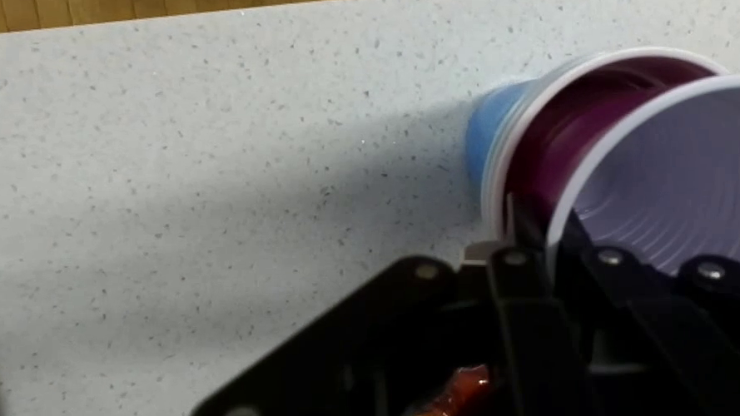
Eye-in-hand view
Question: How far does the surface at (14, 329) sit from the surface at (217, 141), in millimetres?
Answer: 154 millimetres

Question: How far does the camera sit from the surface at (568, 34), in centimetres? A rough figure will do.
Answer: 30 centimetres

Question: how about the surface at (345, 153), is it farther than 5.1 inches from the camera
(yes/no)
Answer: Yes

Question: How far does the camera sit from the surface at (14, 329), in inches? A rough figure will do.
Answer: 14 inches

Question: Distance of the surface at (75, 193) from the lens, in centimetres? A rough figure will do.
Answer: 33 centimetres

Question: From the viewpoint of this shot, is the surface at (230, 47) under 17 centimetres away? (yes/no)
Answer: No

